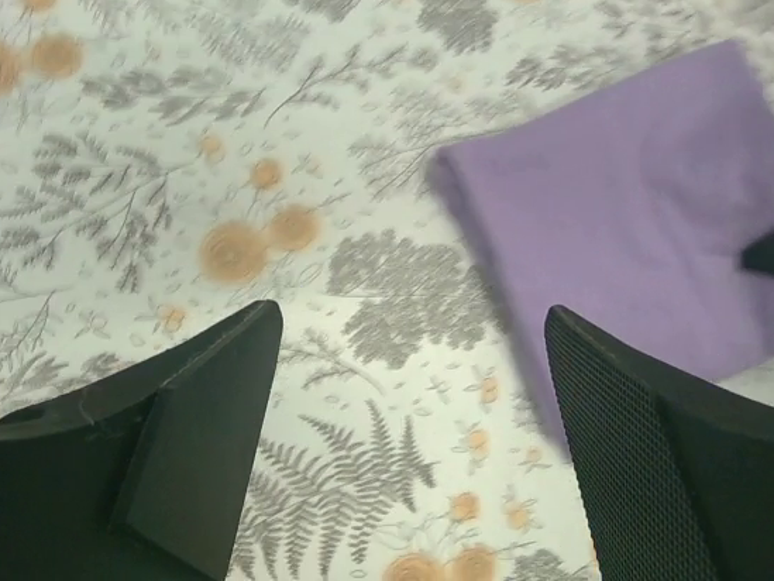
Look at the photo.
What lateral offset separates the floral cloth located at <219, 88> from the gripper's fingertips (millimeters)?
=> Left: 124 millimeters
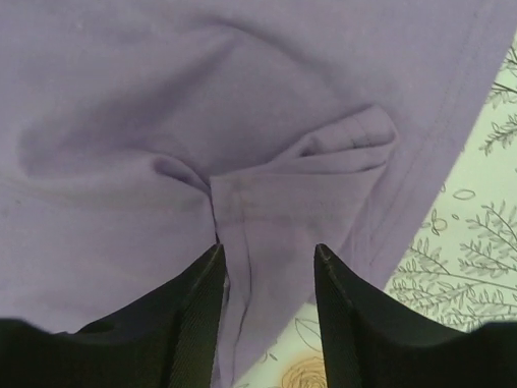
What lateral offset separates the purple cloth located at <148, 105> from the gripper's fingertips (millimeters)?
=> Left: 56 millimeters
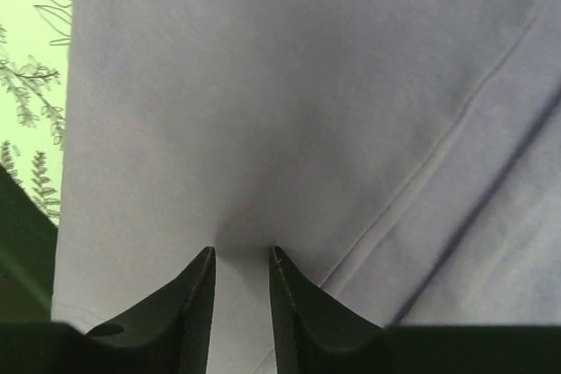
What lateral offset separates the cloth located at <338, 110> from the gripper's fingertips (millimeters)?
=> Right: 29 millimeters
